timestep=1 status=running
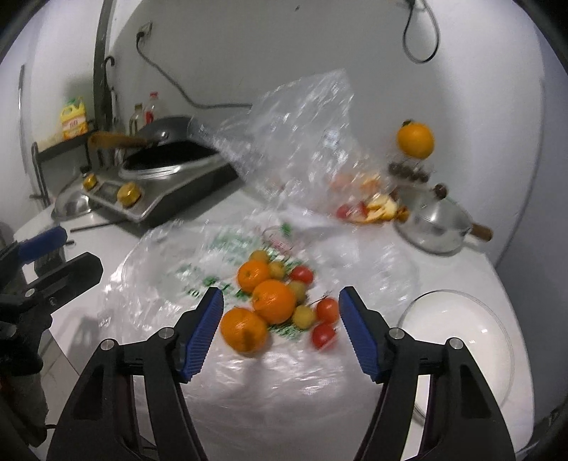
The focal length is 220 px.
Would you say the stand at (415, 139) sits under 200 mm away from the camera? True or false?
False.
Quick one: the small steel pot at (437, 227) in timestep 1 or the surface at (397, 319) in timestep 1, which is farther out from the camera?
I think the small steel pot at (437, 227) in timestep 1.
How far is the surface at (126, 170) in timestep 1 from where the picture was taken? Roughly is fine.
The camera is 373 mm from the surface at (126, 170) in timestep 1.
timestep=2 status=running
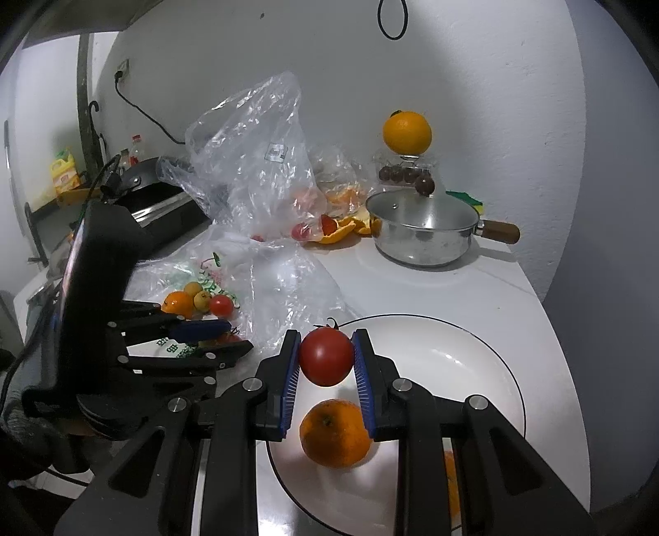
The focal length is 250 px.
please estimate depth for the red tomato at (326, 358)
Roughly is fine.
Estimated at 104 mm.
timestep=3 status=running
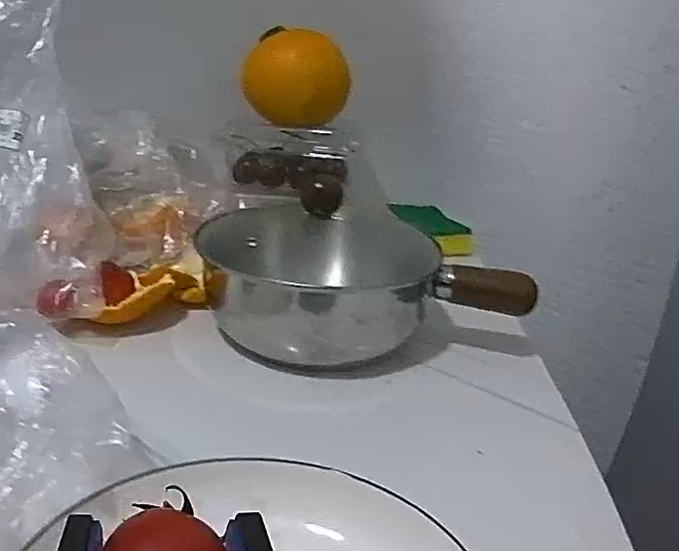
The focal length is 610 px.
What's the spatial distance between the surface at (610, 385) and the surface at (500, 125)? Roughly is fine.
374 mm
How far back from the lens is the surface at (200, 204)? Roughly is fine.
505 mm or so.
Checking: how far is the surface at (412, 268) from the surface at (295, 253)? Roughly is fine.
About 83 mm apart.
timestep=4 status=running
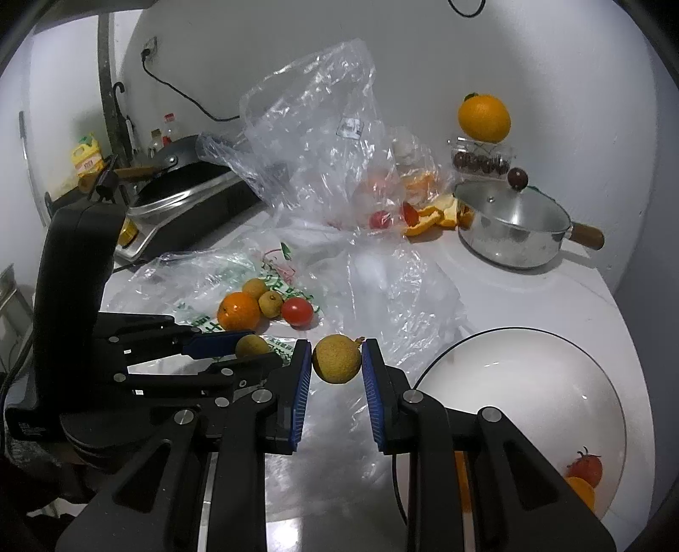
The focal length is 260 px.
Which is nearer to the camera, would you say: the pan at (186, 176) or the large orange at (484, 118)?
That would be the large orange.
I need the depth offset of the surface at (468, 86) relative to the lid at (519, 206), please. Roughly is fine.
The surface at (468, 86) is farther by 90 mm.
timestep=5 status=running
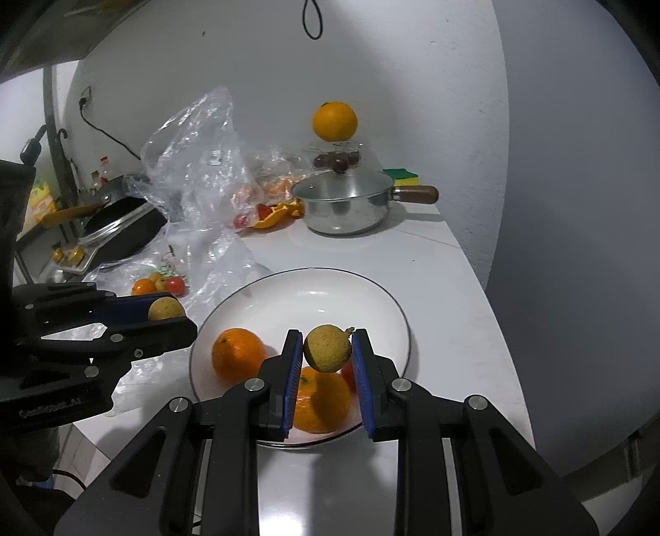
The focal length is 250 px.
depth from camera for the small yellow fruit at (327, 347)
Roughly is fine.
It's about 114 mm away.
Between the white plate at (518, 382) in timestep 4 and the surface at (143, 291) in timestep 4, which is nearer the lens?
The white plate at (518, 382) in timestep 4 is nearer the lens.
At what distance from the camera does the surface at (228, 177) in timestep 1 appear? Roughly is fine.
It's roughly 500 mm from the lens.
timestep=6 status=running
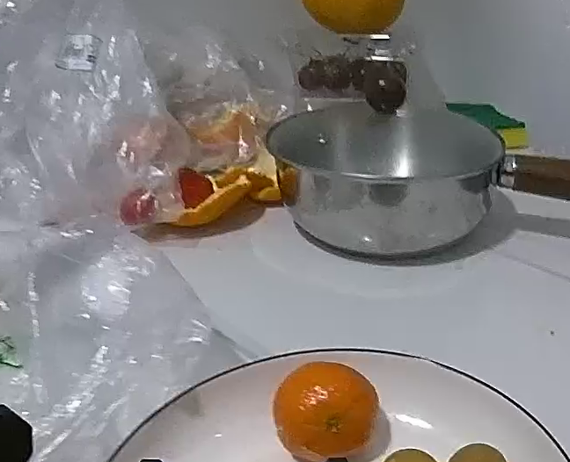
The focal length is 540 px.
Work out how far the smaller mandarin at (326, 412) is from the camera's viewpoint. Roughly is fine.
187 mm.
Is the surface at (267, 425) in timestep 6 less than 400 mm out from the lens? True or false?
True.
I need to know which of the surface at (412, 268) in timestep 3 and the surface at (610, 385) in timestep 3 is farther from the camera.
The surface at (610, 385) in timestep 3 is more distant.
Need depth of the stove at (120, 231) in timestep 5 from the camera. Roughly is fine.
Its depth is about 387 mm.
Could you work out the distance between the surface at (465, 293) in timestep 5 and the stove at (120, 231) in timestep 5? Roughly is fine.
Roughly 595 mm in a straight line.
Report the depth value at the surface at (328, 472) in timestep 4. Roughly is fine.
Approximately 128 mm.
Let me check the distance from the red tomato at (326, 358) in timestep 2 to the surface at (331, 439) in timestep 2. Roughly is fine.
Straight line: 56 mm.
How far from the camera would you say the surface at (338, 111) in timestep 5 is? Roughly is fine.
Maybe 443 mm.
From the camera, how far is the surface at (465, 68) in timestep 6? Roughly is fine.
Around 588 mm.
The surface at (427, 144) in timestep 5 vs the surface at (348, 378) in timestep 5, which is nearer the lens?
Going with the surface at (348, 378) in timestep 5.
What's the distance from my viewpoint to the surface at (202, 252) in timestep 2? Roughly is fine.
320 mm from the camera.
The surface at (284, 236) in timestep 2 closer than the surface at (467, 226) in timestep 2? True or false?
False.
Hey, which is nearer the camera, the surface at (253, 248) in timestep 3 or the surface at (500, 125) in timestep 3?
Going with the surface at (253, 248) in timestep 3.
